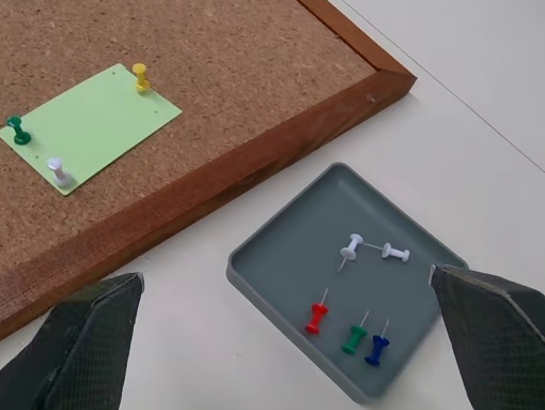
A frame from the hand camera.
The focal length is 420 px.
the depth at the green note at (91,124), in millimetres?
213 mm.

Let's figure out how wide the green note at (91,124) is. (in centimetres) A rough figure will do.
7 cm.

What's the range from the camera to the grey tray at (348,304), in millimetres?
200 mm.

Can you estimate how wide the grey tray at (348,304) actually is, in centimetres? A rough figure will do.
9 cm.

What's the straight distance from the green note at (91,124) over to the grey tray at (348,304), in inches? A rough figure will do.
6 in.

